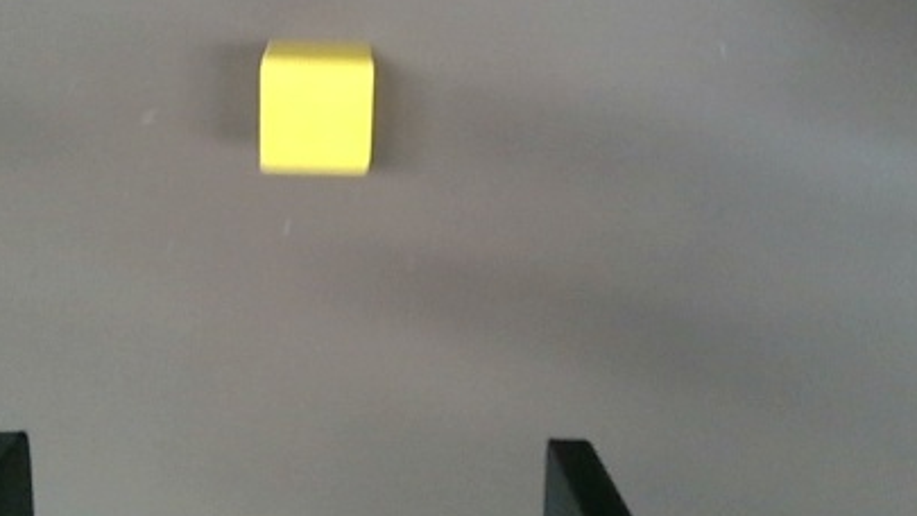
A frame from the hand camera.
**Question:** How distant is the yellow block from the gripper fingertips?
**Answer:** approx. 0.233 meters

